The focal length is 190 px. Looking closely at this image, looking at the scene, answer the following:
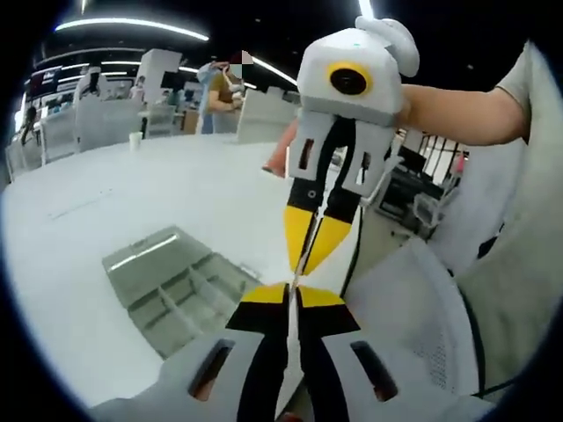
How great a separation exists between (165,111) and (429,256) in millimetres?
3133

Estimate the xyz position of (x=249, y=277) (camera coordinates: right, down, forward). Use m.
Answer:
(-0.054, 0.098, 0.235)

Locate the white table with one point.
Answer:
[114,193]

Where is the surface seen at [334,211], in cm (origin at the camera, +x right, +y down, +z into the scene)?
(3.1, 0.5, 12.5)

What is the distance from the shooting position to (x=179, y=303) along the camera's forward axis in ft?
0.645

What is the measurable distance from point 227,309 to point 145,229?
0.243 m

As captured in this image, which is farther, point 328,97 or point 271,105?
point 271,105

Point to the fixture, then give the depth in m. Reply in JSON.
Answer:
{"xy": [180, 286], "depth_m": 0.202}

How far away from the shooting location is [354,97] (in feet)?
0.337

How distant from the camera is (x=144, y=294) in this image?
163 mm

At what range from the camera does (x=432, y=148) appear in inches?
156.13

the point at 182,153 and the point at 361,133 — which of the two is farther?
the point at 182,153

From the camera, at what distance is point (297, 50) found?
130.65 inches

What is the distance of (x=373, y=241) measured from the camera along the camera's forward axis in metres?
2.199

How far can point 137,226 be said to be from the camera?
0.936 feet

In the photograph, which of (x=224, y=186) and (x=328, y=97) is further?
(x=224, y=186)

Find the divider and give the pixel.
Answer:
(295, 303)

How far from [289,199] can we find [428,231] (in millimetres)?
3231

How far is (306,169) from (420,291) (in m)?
0.214

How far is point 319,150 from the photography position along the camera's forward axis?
13.6cm
